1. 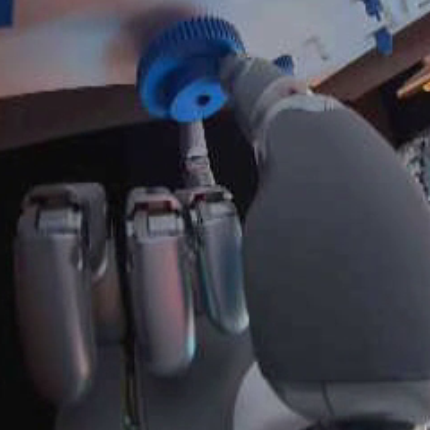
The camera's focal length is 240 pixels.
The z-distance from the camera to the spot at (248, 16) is 12.4 cm.
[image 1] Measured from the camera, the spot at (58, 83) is 11.5 cm away.
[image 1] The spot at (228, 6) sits 11.0 cm from the camera.
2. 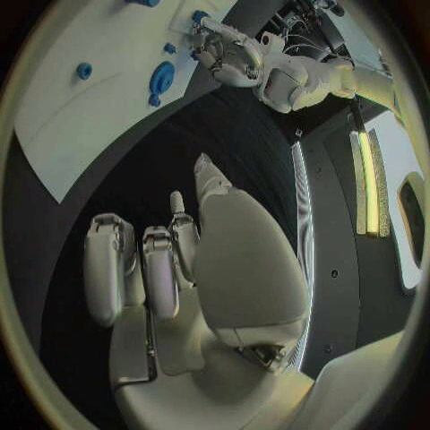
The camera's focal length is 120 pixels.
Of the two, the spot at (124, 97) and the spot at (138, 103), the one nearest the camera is the spot at (124, 97).
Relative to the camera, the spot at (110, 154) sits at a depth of 19.4 cm.
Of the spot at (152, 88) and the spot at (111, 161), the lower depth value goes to the spot at (152, 88).
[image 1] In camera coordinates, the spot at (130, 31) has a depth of 10.3 cm.
